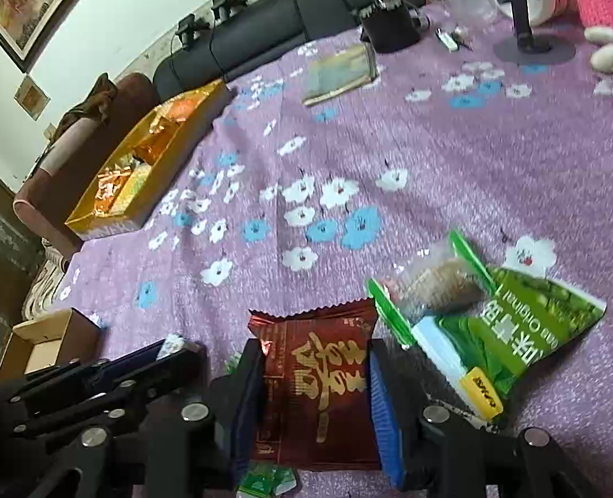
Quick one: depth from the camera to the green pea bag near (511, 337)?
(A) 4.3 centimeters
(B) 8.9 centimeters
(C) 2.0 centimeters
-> (B)
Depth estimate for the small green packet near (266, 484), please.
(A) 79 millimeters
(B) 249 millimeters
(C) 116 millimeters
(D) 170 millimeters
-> (C)
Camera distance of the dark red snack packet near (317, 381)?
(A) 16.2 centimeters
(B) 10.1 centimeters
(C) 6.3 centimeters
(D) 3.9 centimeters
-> (B)
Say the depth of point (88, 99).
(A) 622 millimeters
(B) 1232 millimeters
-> (B)
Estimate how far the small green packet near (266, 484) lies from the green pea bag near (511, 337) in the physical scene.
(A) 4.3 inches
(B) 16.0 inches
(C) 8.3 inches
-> (A)
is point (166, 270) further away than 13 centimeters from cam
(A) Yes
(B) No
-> (A)
